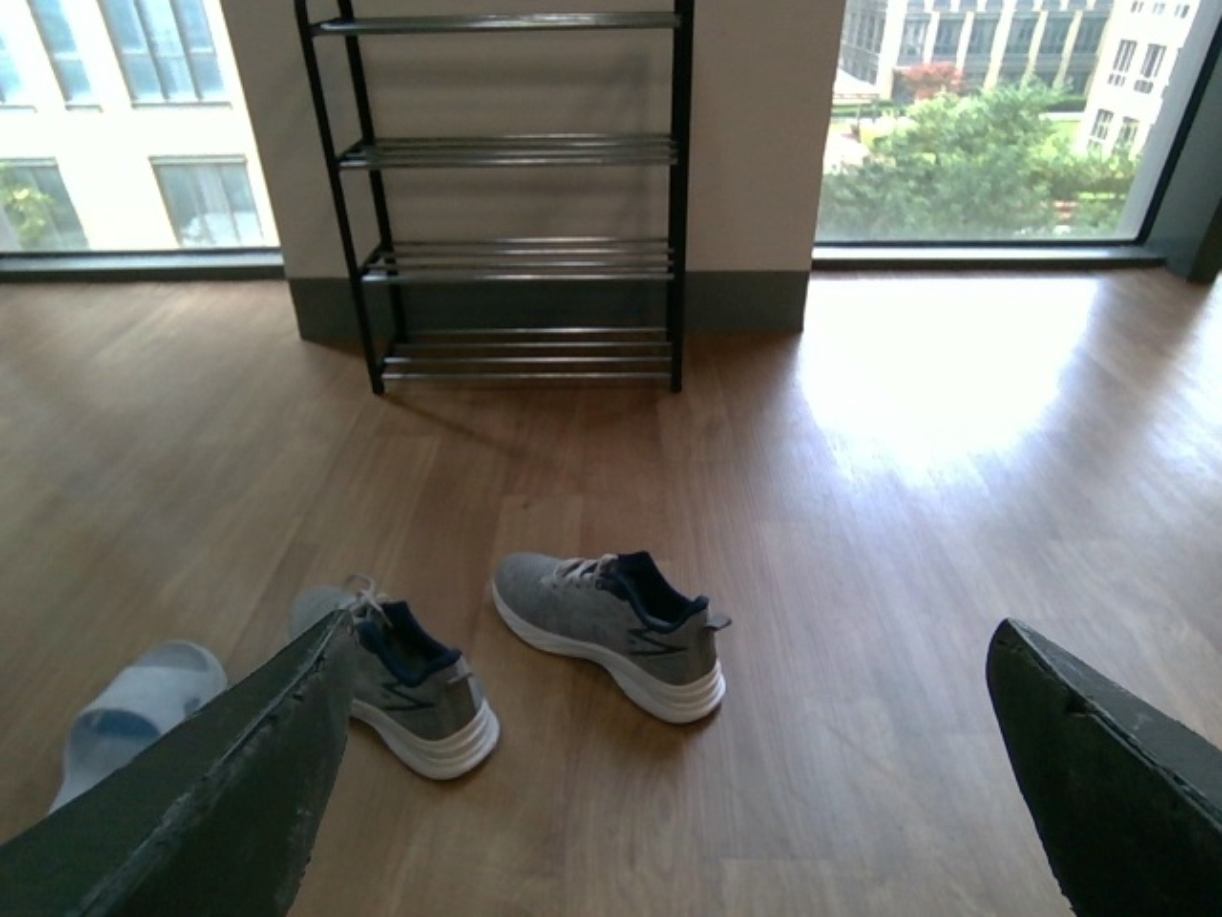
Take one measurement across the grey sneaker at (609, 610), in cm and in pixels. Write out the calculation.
Real size ≈ 24.4 cm
Edge pixels: (512, 555), (722, 675)
Apparent size = √((722 - 512)² + (675 - 555)²) = 242 px
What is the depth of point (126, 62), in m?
1.53
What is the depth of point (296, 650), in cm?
8.8
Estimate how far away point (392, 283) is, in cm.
134.8
